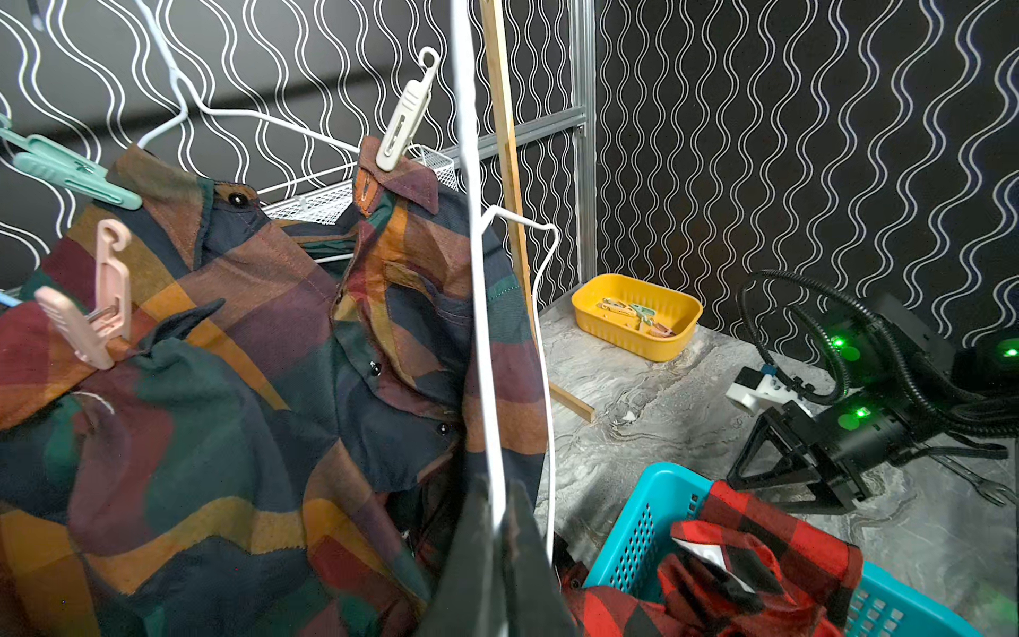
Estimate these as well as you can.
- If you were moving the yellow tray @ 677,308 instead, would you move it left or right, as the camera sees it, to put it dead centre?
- Left
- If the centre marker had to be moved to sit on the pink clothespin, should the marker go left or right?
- Left
